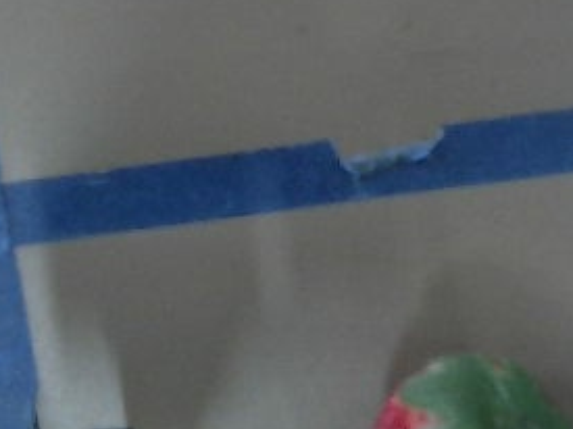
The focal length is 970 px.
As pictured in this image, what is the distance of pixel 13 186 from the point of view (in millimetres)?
145

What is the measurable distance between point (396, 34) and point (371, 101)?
0.034ft

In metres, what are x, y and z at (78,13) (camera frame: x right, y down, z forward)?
(-0.030, -0.029, 0.138)

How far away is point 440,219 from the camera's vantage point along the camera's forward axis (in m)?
0.146

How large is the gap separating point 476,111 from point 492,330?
0.035m

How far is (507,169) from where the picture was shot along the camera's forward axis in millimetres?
144

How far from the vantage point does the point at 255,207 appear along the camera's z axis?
14.6 centimetres

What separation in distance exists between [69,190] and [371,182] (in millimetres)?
45

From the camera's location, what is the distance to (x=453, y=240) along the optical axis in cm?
14.7

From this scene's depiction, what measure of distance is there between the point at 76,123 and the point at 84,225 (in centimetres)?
1.6

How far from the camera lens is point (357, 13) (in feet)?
0.451

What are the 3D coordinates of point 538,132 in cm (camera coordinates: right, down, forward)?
(3.7, -1.2, 14.2)

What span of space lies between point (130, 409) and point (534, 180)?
0.234 feet

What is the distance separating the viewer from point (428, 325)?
151mm

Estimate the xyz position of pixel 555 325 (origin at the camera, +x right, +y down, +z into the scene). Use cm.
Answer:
(4.2, 1.7, 15.0)

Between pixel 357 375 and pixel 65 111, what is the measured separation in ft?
0.197

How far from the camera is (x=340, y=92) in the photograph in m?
0.141

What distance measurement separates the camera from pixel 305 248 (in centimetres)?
14.7
